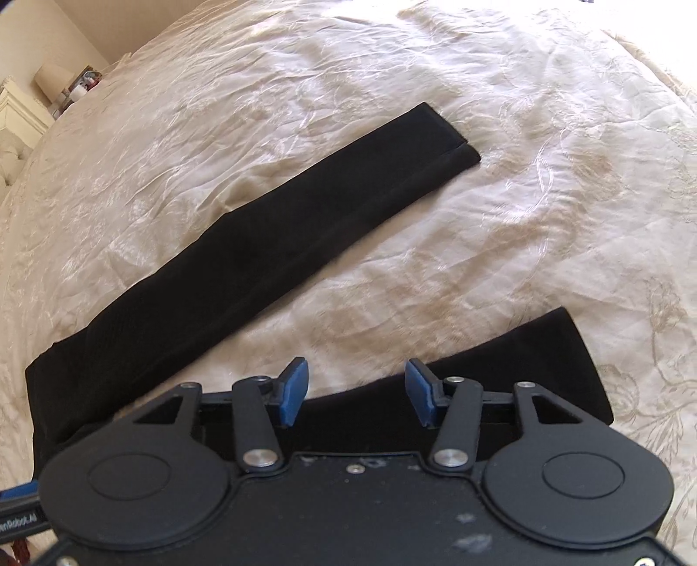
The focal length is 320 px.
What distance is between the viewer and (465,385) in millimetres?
91

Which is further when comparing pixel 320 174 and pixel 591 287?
pixel 320 174

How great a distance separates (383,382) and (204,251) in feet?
0.713

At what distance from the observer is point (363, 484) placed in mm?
50

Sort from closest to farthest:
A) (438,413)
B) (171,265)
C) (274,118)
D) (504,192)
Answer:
(438,413) < (504,192) < (171,265) < (274,118)

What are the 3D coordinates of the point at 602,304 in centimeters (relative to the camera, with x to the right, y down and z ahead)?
(18.4, 1.4, 19.3)

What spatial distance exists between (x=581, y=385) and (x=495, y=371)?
0.066 m

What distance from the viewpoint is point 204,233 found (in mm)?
309

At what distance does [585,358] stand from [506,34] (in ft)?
1.498

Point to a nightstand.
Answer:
(18, 113)

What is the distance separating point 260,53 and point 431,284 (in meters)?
0.530

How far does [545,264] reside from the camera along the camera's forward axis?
212 mm

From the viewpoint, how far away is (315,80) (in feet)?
1.224

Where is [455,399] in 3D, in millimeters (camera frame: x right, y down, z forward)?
(27, 31, 82)

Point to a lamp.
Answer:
[52, 81]

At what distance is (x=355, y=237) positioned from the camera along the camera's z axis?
26.3 centimetres

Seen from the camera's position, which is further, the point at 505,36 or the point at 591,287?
the point at 505,36

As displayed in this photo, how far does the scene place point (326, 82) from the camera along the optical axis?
1.192 feet

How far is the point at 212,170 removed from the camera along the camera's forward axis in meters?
0.355
